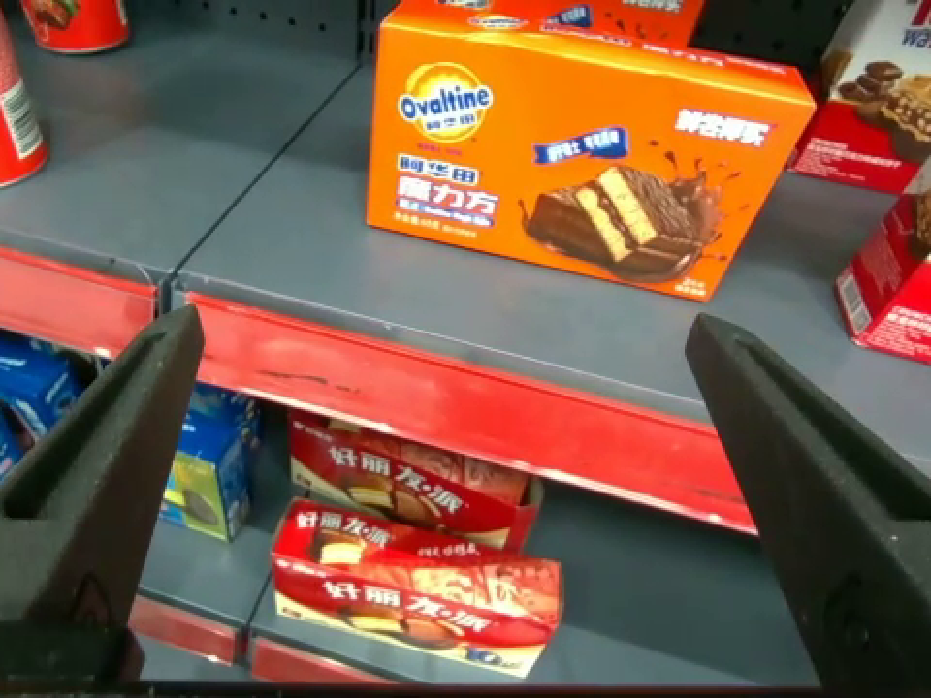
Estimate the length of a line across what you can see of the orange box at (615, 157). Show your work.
Physical size ≈ 17.8 cm
Opposite edges: (374, 109), (770, 188)
Apparent size = √((770 − 374)² + (188 − 109)²) = 404 px
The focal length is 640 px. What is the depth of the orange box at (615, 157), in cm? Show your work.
Distance = focal length × physical size ÷ apparent size = 640 × 17.8 ÷ 404 = 28.2 cm
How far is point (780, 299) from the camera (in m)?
0.337
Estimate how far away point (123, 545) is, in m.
0.087
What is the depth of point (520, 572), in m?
0.541
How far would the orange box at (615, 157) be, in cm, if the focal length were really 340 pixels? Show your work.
Distance = focal length × physical size ÷ apparent size = 340 × 17.8 ÷ 404 = 15.0 cm
